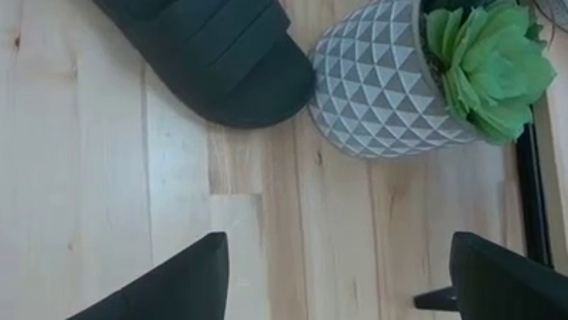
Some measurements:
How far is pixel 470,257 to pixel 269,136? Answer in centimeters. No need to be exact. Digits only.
29
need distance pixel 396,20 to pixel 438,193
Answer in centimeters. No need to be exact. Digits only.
23
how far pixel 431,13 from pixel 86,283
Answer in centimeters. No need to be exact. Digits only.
27
